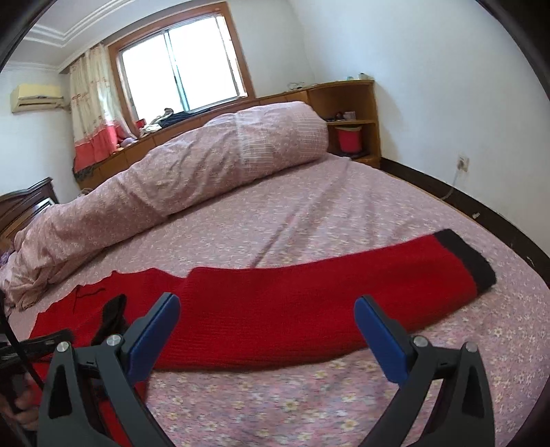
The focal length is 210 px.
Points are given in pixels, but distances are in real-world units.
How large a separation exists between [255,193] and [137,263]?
29.7 cm

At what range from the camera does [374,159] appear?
1.518 metres

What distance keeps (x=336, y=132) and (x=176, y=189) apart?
166.6 cm

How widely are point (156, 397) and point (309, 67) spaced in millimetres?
2939

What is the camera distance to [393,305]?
15.5cm

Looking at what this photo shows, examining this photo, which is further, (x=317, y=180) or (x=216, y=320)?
(x=317, y=180)

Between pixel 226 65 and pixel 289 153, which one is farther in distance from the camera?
pixel 226 65

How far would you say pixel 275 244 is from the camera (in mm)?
293

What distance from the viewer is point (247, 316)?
0.196 meters

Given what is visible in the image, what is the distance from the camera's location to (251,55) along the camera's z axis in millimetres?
1803

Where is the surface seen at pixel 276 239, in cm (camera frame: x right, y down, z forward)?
(1.6, 0.5, 30.6)

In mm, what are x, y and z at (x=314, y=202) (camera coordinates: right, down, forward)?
(84, -58, 357)

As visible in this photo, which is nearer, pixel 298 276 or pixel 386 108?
pixel 298 276

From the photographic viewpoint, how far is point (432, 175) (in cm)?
105.5

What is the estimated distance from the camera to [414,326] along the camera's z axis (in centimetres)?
13.6

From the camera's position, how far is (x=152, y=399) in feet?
0.457

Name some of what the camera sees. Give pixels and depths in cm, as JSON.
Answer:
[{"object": "bed", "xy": [343, 206], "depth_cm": 32.4}, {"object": "outstretched sleeve", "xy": [309, 303], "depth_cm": 19.1}]

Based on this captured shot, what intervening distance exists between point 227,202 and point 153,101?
2.514 m
